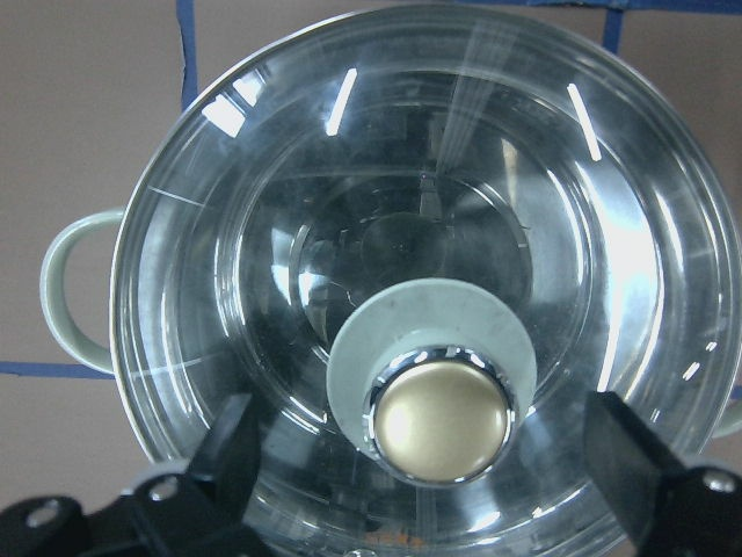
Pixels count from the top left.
Depth-wise, along the approach, the pot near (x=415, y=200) lies in front of the fingers by 149 millimetres.
In the tool frame, the up-or-down offset from the tool line to the pot is 51 millimetres up.
